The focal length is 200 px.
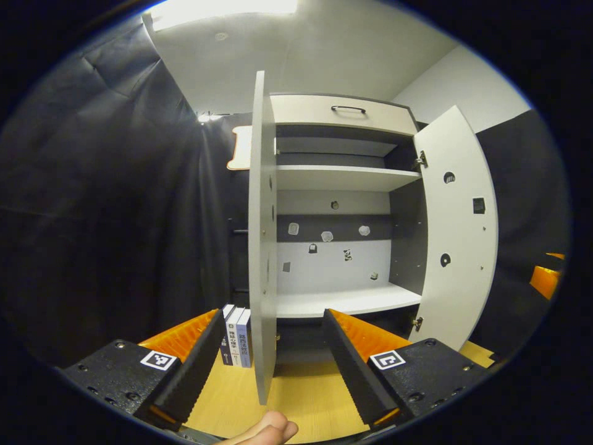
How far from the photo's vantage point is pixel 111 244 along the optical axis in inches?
13.57

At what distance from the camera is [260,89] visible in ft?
0.84

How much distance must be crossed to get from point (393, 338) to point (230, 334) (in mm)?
604

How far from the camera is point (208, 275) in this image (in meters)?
0.89

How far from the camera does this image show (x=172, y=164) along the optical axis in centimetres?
66.7

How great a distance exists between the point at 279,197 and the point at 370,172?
394 millimetres

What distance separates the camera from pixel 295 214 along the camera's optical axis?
80.4 cm

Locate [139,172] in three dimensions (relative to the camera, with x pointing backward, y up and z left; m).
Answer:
(-0.452, 0.182, 0.482)

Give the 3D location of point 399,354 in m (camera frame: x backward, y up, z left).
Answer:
(-0.067, -0.073, -0.054)

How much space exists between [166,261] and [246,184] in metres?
0.56

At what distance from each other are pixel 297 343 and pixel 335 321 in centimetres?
63.7

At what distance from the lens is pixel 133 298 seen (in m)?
0.41

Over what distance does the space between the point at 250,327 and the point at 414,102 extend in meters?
2.50

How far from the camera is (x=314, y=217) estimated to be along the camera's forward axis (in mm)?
806

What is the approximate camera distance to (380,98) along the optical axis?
6.055 ft

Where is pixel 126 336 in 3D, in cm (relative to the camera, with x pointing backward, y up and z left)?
(-32.2, -39.2, 49.1)

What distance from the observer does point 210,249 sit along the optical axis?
35.70 inches

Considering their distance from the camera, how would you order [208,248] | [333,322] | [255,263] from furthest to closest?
[208,248] → [255,263] → [333,322]

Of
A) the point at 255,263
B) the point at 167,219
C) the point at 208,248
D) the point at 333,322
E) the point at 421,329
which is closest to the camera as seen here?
the point at 333,322

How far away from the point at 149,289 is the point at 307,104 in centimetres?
87.5

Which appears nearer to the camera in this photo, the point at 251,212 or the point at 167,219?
the point at 251,212

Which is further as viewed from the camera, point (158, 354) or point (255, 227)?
point (255, 227)

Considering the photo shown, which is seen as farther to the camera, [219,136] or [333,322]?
[219,136]
